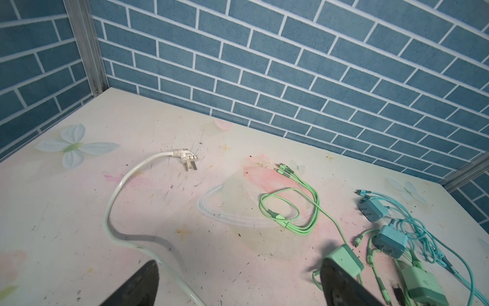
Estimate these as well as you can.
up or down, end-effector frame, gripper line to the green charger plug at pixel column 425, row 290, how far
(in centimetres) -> down 19.6 centimeters
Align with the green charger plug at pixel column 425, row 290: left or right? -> right
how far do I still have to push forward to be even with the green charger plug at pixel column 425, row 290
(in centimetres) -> 9.6 centimeters
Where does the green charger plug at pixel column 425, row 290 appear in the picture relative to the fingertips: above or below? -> below
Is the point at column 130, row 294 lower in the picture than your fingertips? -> yes
